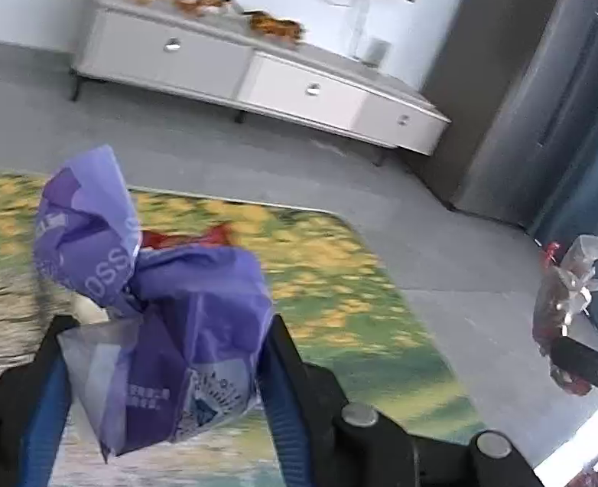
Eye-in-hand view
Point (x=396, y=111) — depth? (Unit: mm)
I'd estimate 2200 mm.
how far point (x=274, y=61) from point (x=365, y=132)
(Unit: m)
They're about 0.633 m apart.
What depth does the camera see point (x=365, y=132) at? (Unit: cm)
I'd estimate 220.5 cm.
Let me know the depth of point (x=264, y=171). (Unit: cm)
Looks like 176.3 cm.
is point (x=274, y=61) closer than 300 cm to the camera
yes
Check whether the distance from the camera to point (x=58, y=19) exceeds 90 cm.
yes
